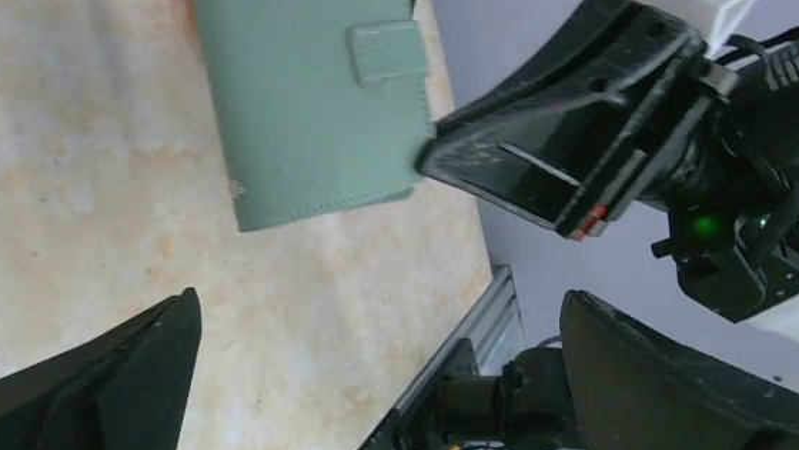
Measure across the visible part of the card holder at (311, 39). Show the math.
True span ~ 7.7 cm
Opposite edges: (209, 79), (421, 36)
Span in the image = sqrt((421 - 209)**2 + (79 - 36)**2) = 216 px
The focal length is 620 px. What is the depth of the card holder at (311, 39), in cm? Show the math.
Depth = focal length * true span / span in the image = 620 * 7.7 / 216 = 22.1 cm
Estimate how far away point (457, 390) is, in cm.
59.1
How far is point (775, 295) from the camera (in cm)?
34.7
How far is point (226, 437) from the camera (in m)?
0.366
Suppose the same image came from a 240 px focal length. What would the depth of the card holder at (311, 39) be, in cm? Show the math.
Depth = focal length * true span / span in the image = 240 * 7.7 / 216 = 8.6 cm
